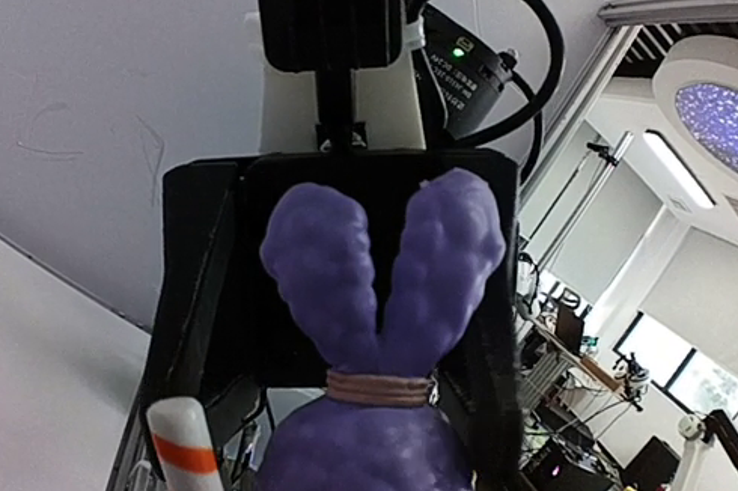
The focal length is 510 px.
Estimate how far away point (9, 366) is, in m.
0.401
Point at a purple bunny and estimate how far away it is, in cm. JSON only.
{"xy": [365, 485], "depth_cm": 6.4}
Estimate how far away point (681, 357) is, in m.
4.048
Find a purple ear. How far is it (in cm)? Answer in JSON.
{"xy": [419, 330], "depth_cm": 7.3}
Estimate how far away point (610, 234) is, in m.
4.489
